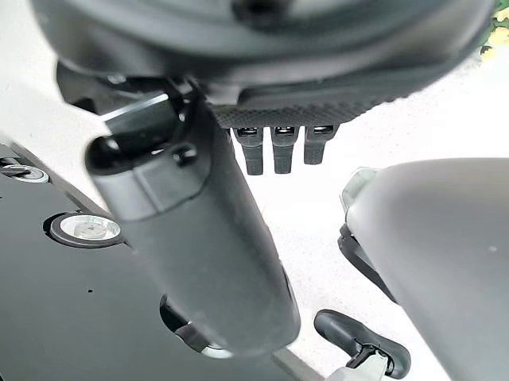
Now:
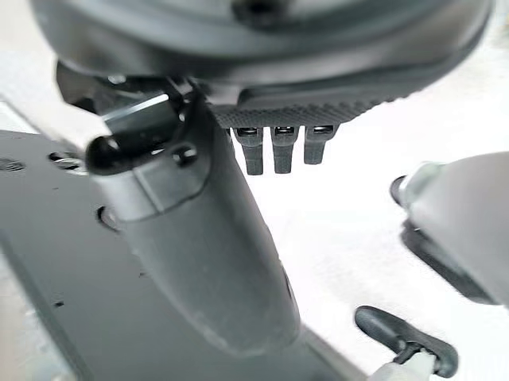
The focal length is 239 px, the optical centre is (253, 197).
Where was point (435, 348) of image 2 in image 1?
[388, 349]
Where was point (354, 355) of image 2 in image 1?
[315, 360]
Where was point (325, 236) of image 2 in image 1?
[286, 242]
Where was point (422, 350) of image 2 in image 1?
[377, 352]
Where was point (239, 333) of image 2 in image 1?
on the gripper
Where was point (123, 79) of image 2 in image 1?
on the gripper
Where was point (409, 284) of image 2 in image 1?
[364, 287]
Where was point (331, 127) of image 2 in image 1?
on the gripper
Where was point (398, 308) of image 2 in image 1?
[355, 311]
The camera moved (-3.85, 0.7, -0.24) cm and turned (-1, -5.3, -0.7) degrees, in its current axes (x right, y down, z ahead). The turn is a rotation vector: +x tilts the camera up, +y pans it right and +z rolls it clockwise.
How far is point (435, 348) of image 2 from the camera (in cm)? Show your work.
In image 1: (388, 349)
Lens distortion: small
With the camera's turn undone = (388, 349) rotated by (1, 5.3, 0.7) degrees = (415, 354)
Parallax in x = 415 - 435 = -20 px
Pixels from centre = 415 - 253 = 162 px
Depth = (focal length * move right - pixels from centre * move ahead) / parallax = (239 * (-3.85) - 162 * (-0.24)) / (-20) = (-920.15 - (-38.88)) / (-20) = -881.27 / (-20) = 44.1 cm
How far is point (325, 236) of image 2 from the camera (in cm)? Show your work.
In image 1: (286, 242)
Lens distortion: small
With the camera's turn undone = (286, 242) rotated by (1, 5.3, 0.7) degrees = (308, 239)
Parallax in x = 308 - 325 = -17 px
Pixels from centre = 308 - 253 = 55 px
Depth = (focal length * move right - pixels from centre * move ahead) / parallax = (239 * (-3.85) - 55 * (-0.24)) / (-17) = (-920.15 - (-13.2)) / (-17) = -906.95 / (-17) = 53.4 cm
